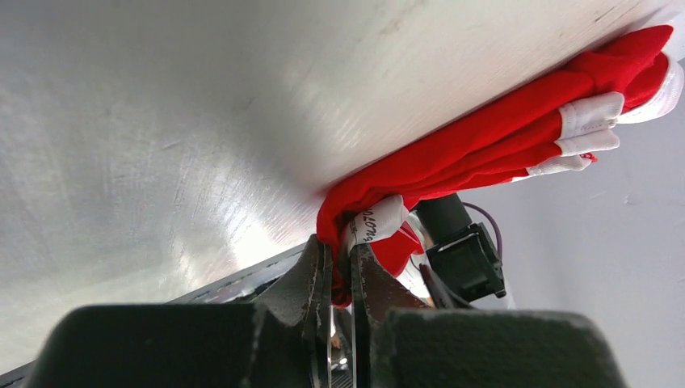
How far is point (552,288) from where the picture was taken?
73.6 cm
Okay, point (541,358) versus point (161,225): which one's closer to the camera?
point (541,358)
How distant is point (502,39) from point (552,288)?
80.7 cm
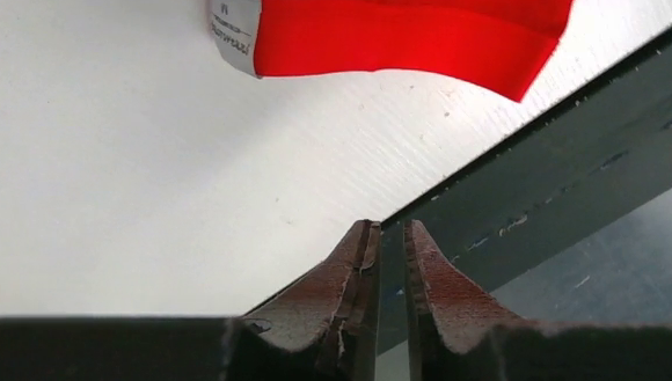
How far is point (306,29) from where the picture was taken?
20.4 cm
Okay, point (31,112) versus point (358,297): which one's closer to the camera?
point (358,297)
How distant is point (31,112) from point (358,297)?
22.1 cm
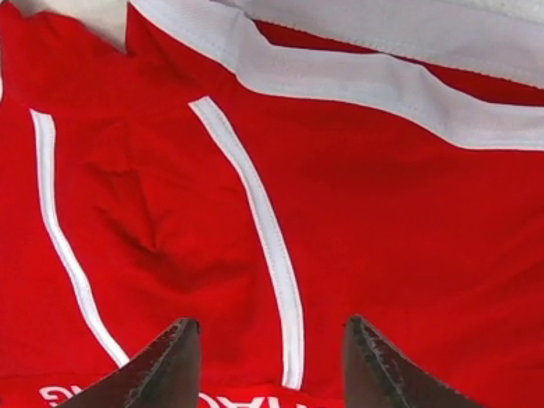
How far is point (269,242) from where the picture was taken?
24.1 cm
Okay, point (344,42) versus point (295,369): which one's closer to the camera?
point (344,42)
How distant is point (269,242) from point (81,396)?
15.3 cm
